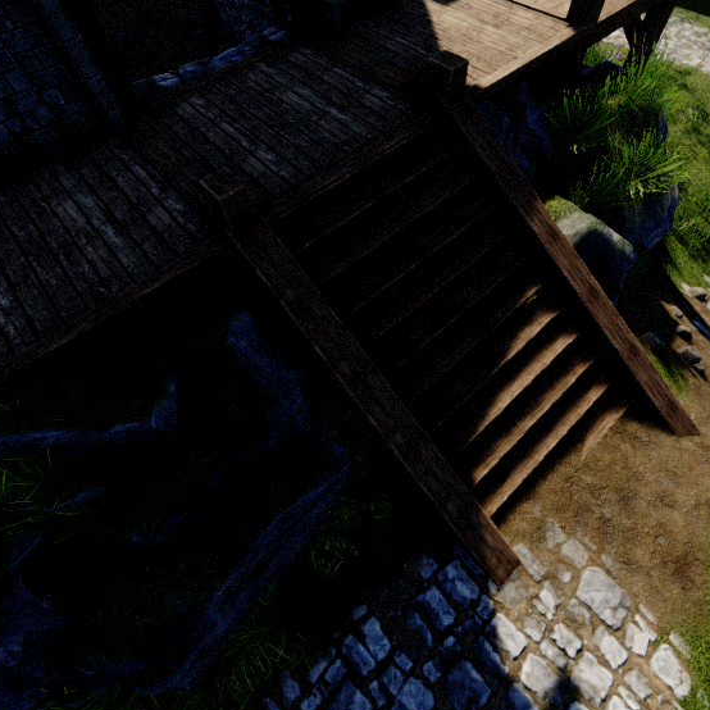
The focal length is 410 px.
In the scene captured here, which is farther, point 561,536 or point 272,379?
point 561,536

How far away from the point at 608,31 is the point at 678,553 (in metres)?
7.52

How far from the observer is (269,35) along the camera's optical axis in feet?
20.0

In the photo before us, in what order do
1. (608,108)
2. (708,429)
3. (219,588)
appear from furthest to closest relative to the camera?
(608,108)
(708,429)
(219,588)

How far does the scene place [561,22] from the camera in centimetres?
580

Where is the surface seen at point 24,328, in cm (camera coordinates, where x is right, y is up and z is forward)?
(-293, 25, 378)

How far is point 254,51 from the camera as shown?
5952 millimetres

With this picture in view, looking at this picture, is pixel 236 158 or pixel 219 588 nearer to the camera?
pixel 219 588

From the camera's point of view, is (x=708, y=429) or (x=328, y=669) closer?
(x=328, y=669)

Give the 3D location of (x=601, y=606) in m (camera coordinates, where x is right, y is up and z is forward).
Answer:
(2.52, -2.55, 4.18)

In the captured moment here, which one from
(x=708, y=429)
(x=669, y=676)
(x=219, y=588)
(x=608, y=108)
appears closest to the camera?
(x=219, y=588)

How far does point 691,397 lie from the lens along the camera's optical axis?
5554 millimetres

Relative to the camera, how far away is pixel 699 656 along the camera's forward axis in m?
3.98

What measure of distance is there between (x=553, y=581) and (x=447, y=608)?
114 cm

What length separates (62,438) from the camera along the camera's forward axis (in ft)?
10.4

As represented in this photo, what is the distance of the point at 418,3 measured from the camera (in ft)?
21.0

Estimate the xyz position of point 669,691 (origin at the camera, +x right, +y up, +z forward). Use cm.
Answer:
(292, -310, 381)

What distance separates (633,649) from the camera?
400cm

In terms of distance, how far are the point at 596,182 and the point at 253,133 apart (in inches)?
184

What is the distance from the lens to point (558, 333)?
5.05 metres

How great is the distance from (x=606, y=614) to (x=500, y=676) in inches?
49.3

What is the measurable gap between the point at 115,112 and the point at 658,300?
8.75m

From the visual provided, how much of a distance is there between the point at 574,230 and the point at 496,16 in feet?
12.2
